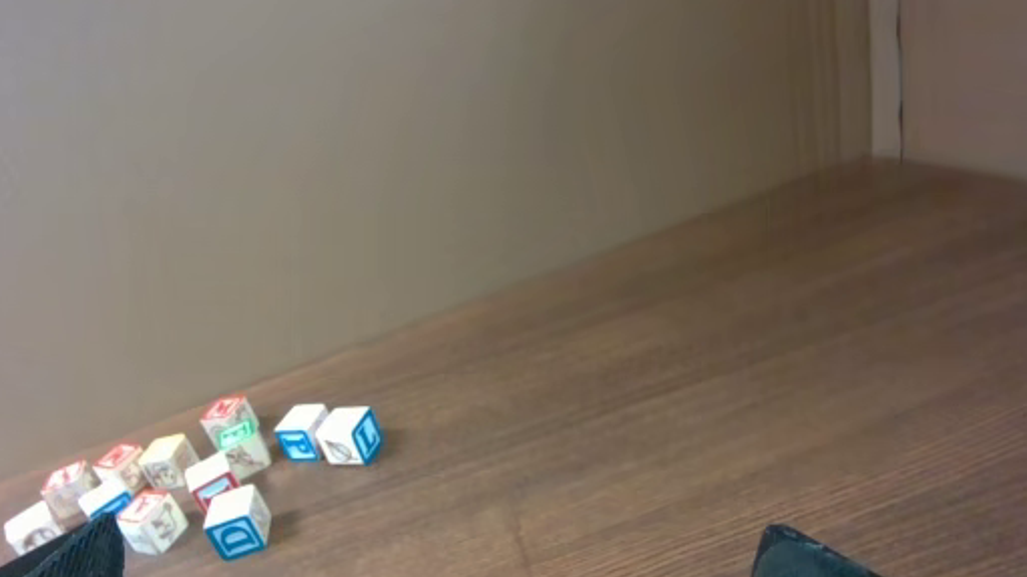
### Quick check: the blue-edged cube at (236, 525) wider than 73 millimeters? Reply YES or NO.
NO

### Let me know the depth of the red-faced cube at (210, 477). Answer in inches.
17.7 inches

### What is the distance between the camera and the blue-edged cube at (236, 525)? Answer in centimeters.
40.1 centimeters

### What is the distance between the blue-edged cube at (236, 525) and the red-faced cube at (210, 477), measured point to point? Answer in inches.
2.4 inches

